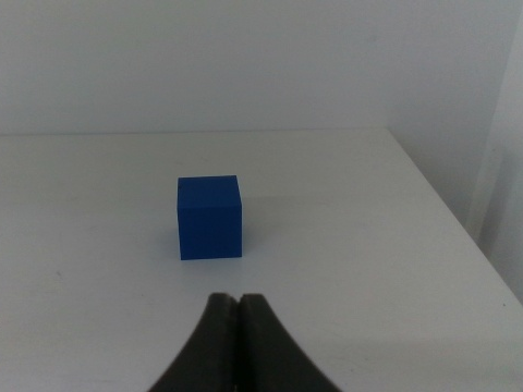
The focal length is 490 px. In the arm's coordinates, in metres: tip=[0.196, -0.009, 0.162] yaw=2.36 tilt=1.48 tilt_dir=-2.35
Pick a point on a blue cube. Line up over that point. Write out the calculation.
Blue cube: at (209, 208)
Going straight down, the gripper lands: below the picture
Error right in the picture ≈ -0.011 m
Error up in the picture ≈ 0.244 m
Picture right, in the arm's axes = (cos(yaw), sin(yaw)) = (cos(2.36), sin(2.36)) = (-0.710, 0.704)
Picture up, in the arm's axes = (-sin(yaw), cos(yaw)) = (-0.704, -0.710)
Move = error right * picture right + error up * picture up = -0.011 * (-0.710, 0.704) + 0.244 * (-0.704, -0.710) = (-0.164, -0.181) m
New position = tip + move = (0.196, -0.009) + (-0.164, -0.181) = (0.032, -0.190) m
Length of the move = sqrt((-0.164)^2 + (-0.181)^2) = 0.244 m
Lined up already (within 0.02 m)? 0.244 >= 0.02, so no
